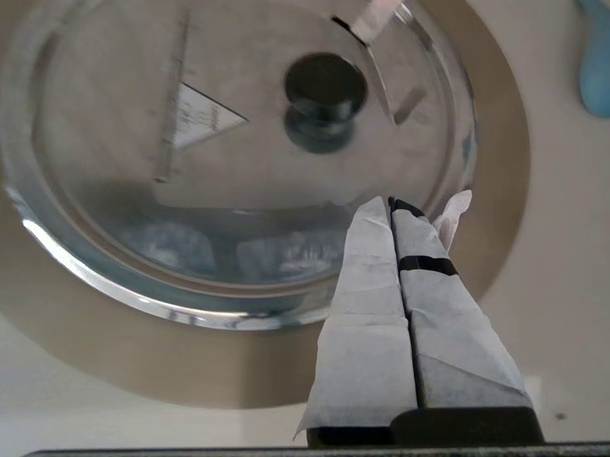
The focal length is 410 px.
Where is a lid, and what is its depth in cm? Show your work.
Pixel: (234, 158)
Edge pixels: (1, 165), (475, 165)
Size in the image = 475 − 1 = 474 px
Real size ≈ 23.5 cm
Depth = focal length × real size ÷ size in the image = 410 × 23.5 ÷ 474 = 20.3 cm
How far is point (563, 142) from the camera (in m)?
0.248
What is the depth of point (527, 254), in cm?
22.0
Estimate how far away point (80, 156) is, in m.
0.200
